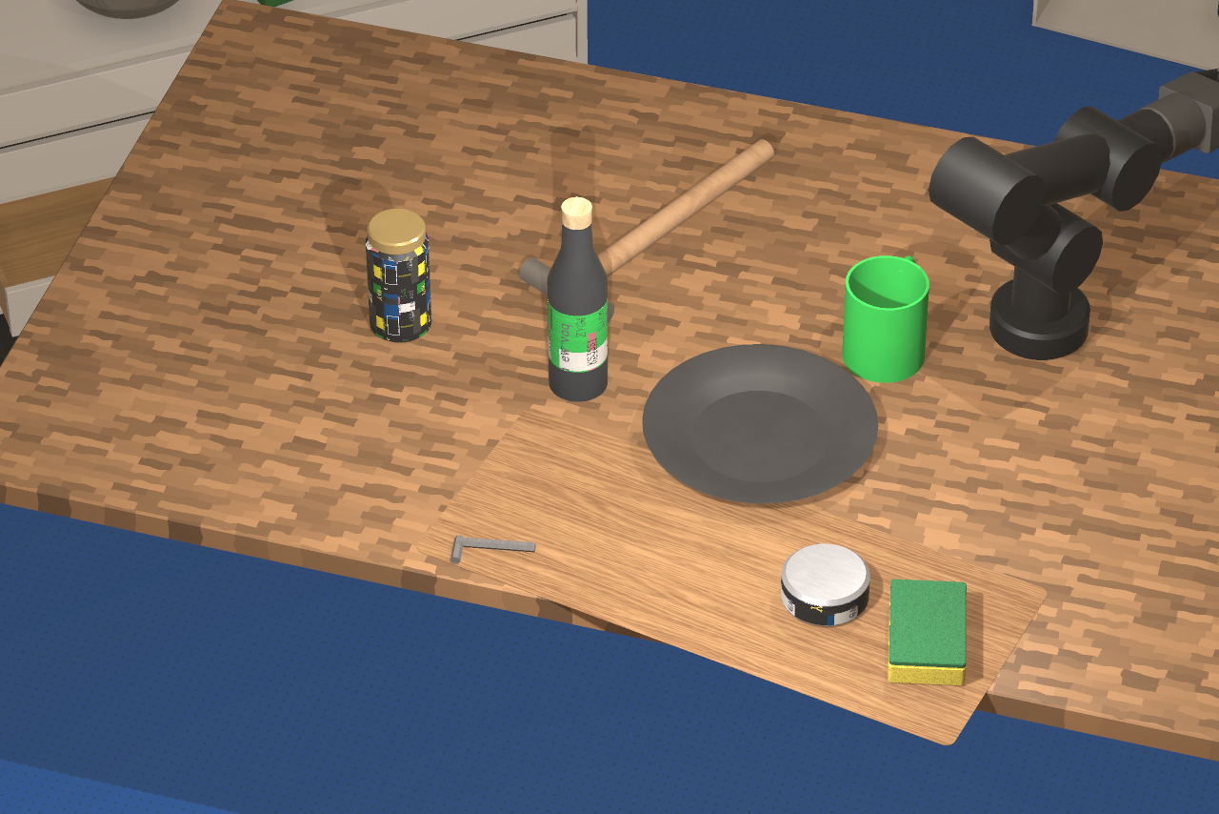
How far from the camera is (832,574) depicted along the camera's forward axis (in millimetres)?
4120

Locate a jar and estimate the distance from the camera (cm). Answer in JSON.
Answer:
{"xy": [398, 275], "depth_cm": 435.4}

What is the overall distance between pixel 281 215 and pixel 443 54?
0.324m

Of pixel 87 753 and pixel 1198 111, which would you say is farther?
pixel 87 753

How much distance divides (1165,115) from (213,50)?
1085 millimetres

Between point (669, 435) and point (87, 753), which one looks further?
point (87, 753)

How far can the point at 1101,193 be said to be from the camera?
4346mm

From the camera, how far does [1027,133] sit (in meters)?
6.059

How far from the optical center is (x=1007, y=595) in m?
4.148

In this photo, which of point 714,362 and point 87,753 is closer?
point 714,362

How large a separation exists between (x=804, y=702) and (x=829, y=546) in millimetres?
1117

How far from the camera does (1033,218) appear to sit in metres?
4.227

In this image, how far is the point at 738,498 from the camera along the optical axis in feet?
13.843

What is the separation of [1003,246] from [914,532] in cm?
32.9

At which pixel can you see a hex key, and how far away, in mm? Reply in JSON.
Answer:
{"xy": [488, 544], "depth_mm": 4191}

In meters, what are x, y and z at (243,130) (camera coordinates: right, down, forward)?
(-0.398, -0.301, 4.681)

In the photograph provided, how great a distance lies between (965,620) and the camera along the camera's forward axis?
408.0 cm

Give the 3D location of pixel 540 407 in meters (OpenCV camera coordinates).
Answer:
(-0.070, 0.000, 4.349)

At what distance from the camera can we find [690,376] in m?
4.357
